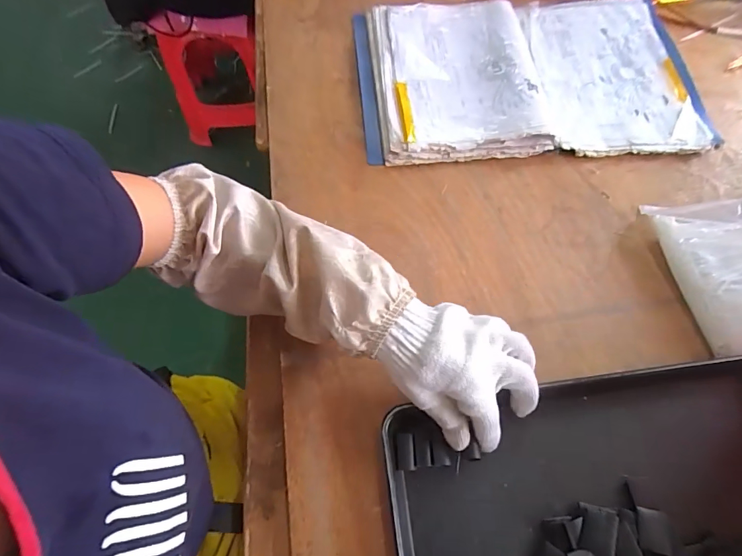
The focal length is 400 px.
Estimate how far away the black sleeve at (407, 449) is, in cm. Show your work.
Edge pixels: (404, 433), (407, 471)
Physical span ≈ 3.4 cm
Apparent span = sqrt((407 - 404)^2 + (471 - 433)^2) = 38 px
Distance = focal length * physical span / apparent span = 400 * 3.4 / 38 = 35.8 cm
